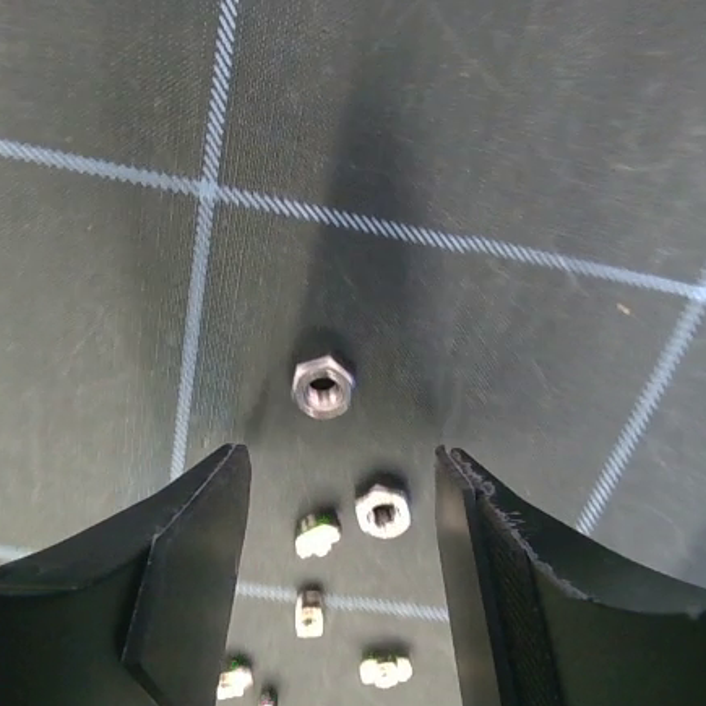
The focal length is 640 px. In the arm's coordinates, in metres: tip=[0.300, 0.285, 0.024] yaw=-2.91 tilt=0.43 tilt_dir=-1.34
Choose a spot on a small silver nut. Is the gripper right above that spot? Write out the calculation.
Small silver nut: at (322, 385)
Going straight down, the gripper lands at: (340, 448)
Offset right in the image ≈ -0.004 m
Offset up in the image ≈ 0.017 m
Image right, in the arm's axes = (cos(yaw), sin(yaw)) = (cos(-2.91), sin(-2.91)) = (-0.973, -0.230)
Image up, in the arm's axes = (-sin(yaw), cos(yaw)) = (0.230, -0.973)
Move = offset right × image right + offset up × image up = -0.004 × (-0.973, -0.230) + 0.017 × (0.230, -0.973) = (0.008, -0.016) m
Goal = tip + move = (0.300, 0.285) + (0.008, -0.016) = (0.308, 0.269) m
Length of the move = √(0.008² + (-0.016)²) = 0.018 m
Lined up (within 0.02 m)? 0.018 < 0.02, so yes
